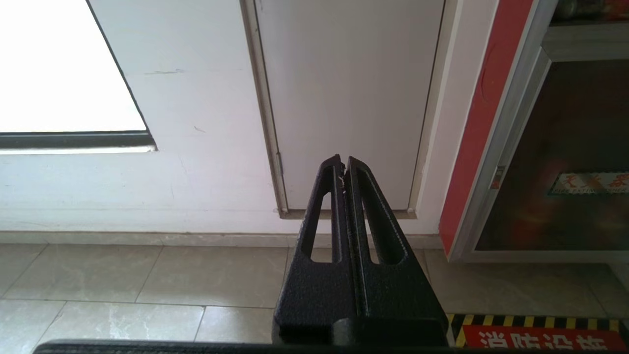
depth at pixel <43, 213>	1.41 meters
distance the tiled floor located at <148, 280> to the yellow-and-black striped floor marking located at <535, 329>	1.51 meters
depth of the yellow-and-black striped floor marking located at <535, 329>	1.10 meters
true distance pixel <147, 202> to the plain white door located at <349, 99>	0.93 meters
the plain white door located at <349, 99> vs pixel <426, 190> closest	the plain white door located at <349, 99>
